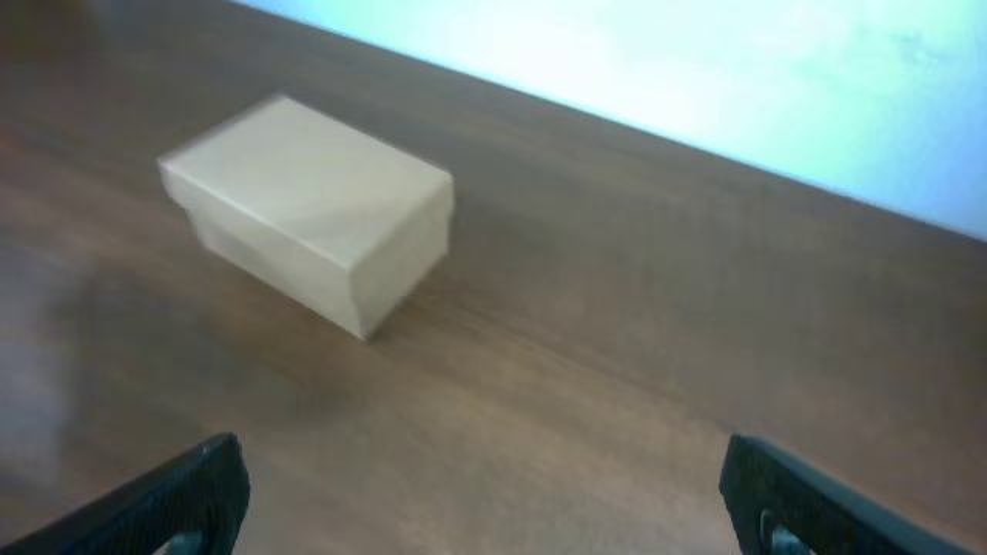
Would you say the box located at <316, 205> is left or right of the gripper?
I'd say left.
gripper pushed 22 cm where it points... still short of the box located at <316, 205>? (Y/N)
Y.
